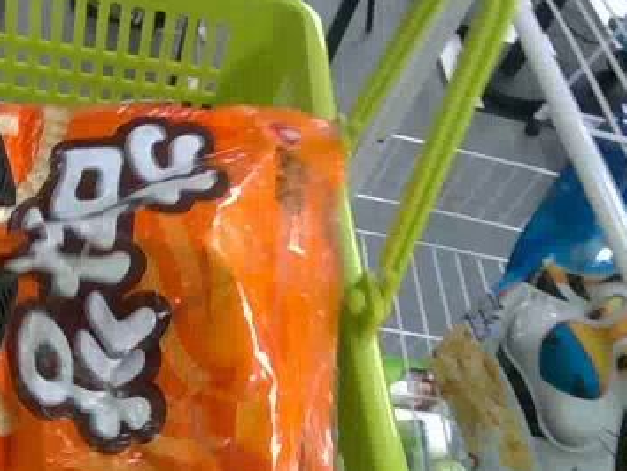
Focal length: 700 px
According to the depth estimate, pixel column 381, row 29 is 2271 millimetres from the camera.
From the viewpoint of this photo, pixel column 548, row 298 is 497 millimetres away.
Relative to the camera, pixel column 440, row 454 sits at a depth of 796 millimetres.
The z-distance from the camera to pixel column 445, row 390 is 563 millimetres.
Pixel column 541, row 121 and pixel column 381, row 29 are 575 millimetres apart.
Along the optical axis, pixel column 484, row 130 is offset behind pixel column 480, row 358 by 1628 millimetres.
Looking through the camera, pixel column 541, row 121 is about 2185 millimetres away.
